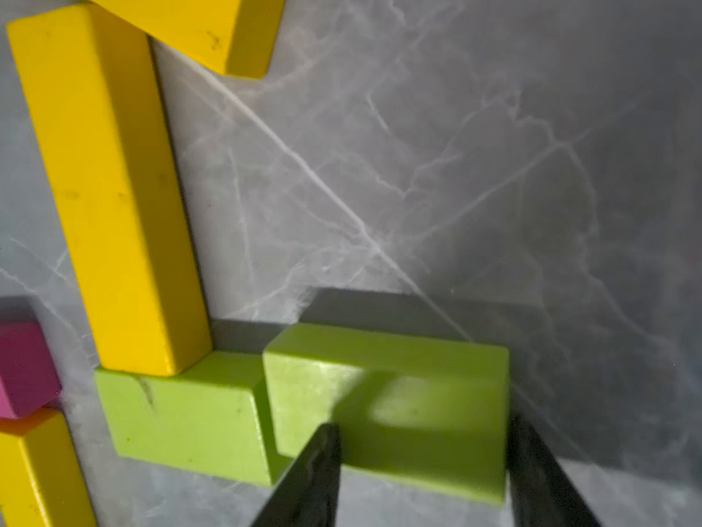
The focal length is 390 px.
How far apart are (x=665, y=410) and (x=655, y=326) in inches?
0.75

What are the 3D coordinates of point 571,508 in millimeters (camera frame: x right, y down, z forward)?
(39, 40, 66)

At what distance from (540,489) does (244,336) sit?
0.283ft

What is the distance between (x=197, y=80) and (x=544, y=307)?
0.100 metres

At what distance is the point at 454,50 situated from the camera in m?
0.075

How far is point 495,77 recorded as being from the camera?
0.239 ft

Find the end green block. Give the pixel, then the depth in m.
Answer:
(381, 383), 0.089 m

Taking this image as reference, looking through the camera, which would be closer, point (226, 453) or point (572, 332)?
point (572, 332)

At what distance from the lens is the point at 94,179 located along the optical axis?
0.105m

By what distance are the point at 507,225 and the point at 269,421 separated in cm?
7.9

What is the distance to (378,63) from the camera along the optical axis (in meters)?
0.082

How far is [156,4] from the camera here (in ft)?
0.283

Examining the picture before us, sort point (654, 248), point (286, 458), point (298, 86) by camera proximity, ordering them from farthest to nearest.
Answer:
1. point (286, 458)
2. point (298, 86)
3. point (654, 248)

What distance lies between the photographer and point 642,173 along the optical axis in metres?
0.067

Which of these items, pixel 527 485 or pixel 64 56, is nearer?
pixel 527 485

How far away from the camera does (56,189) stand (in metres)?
0.111

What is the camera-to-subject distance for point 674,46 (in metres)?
0.059

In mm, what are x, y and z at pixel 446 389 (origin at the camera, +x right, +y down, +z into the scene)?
(21, 25, 84)
